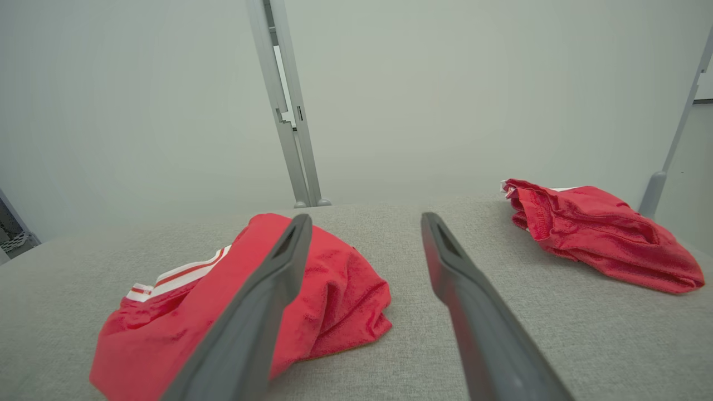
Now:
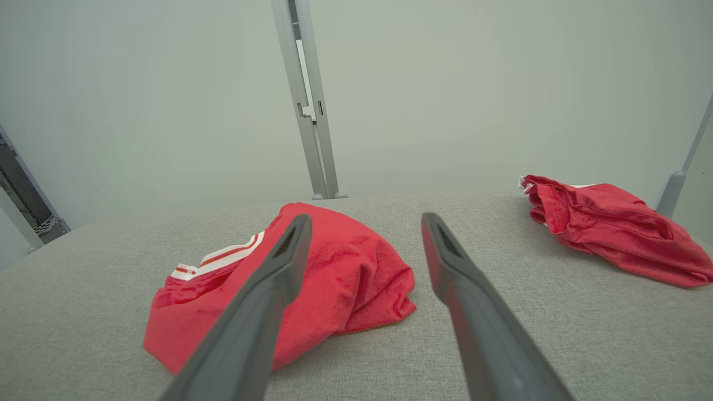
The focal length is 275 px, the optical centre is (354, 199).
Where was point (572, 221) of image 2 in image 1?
[555, 227]
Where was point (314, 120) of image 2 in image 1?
[294, 126]
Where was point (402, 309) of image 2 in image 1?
[376, 328]
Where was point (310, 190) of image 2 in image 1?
[292, 198]
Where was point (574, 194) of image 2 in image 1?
[555, 198]
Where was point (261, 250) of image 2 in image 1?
[222, 267]
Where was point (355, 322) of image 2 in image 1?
[324, 345]
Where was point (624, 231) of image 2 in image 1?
[608, 236]
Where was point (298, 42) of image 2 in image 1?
[276, 48]
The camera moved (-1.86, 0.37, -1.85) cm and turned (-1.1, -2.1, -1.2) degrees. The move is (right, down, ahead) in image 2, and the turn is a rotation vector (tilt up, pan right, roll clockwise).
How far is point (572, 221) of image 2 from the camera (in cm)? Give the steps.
Same point in image 1: (555, 227)
Lens distortion: small
Corrected for the turn = (555, 227) rotated by (1.1, 2.1, 1.2) degrees = (570, 227)
Parallax in y = 227 - 221 = 6 px, too small to triangulate
Depth by eye ≈ 27.5 cm
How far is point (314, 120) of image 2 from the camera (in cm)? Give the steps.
Same point in image 1: (294, 126)
Lens distortion: small
Corrected for the turn = (294, 126) rotated by (1.1, 2.1, 1.2) degrees = (306, 120)
Parallax in x = 306 - 314 = -8 px, too small to triangulate
Depth by eye ≈ 73.1 cm
